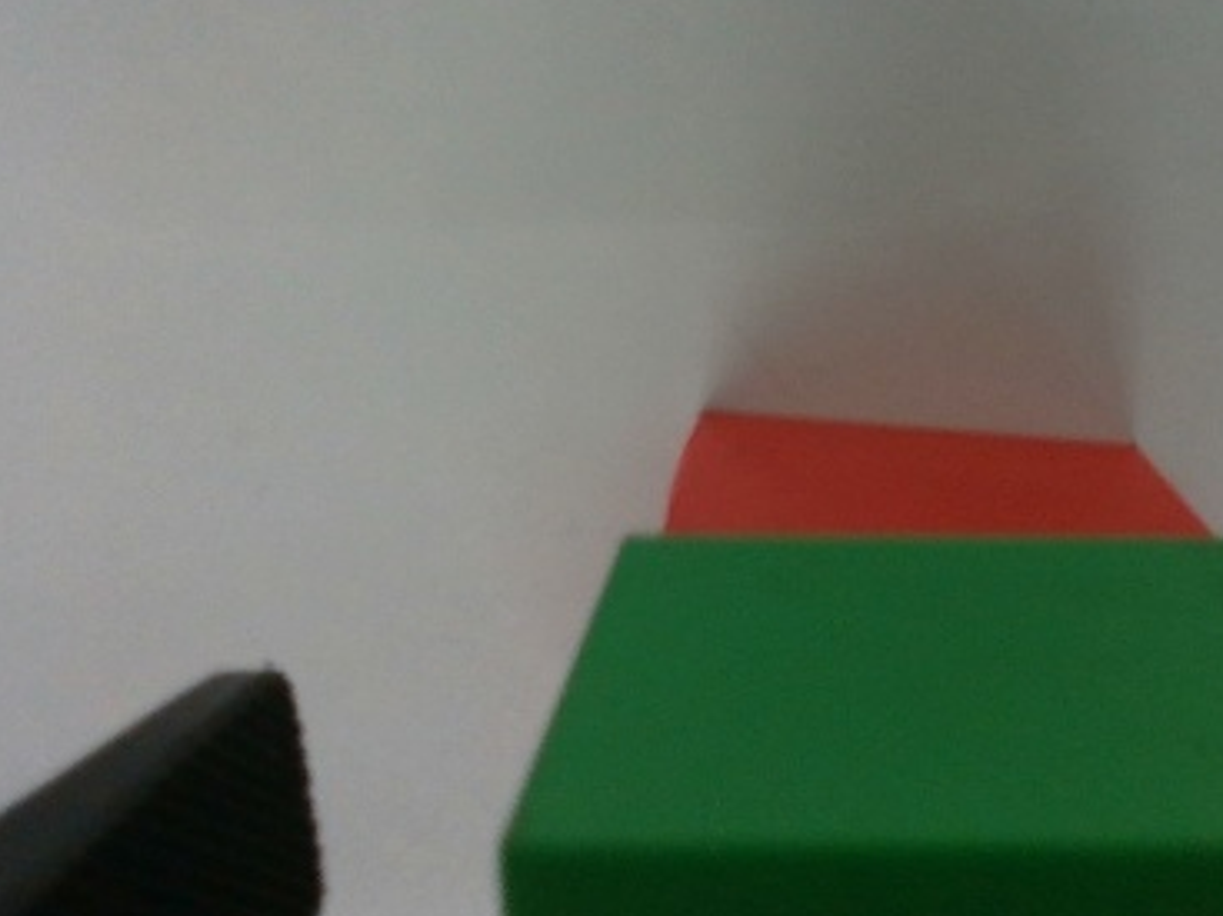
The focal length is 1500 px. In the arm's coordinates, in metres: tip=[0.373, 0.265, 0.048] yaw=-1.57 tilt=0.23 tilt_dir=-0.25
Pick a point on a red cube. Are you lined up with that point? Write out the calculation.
Red cube: at (931, 474)
Spot straight below the gripper: (856, 651)
Gap right in the picture: about 0.007 m
Gap up in the picture: about 0.022 m
Picture right, in the arm's axes = (cos(yaw), sin(yaw)) = (cos(-1.57), sin(-1.57)) = (0.001, -1.000)
Picture up, in the arm's axes = (-sin(yaw), cos(yaw)) = (1.000, 0.001)
Move = gap right * picture right + gap up * picture up = 0.007 * (0.001, -1.000) + 0.022 * (1.000, 0.001) = (0.022, -0.007) m
Goal = tip + move = (0.373, 0.265) + (0.022, -0.007) = (0.395, 0.258) m
Length of the move = sqrt(0.022^2 + (-0.007)^2) = 0.023 m
Lined up (within 0.02 m)? 0.023 >= 0.02, so no
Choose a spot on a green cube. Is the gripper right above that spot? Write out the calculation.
Green cube: at (1008, 787)
Spot straight below the gripper: (856, 651)
Gap right in the picture: about 0.002 m
Gap up in the picture: about 0.018 m (measured in the arm's xy plane; from this camera angle, the point appears below the landing spot)
Picture right, in the arm's axes = (cos(yaw), sin(yaw)) = (cos(-1.57), sin(-1.57)) = (0.001, -1.000)
Picture up, in the arm's axes = (-sin(yaw), cos(yaw)) = (1.000, 0.001)
Move = gap right * picture right + gap up * picture up = 0.002 * (0.001, -1.000) + 0.018 * (1.000, 0.001) = (0.018, -0.002) m
Goal = tip + move = (0.373, 0.265) + (0.018, -0.002) = (0.391, 0.263) m
Length of the move = sqrt(0.018^2 + (-0.002)^2) = 0.018 m
Lined up (within 0.02 m)? 0.018 < 0.02, so yes
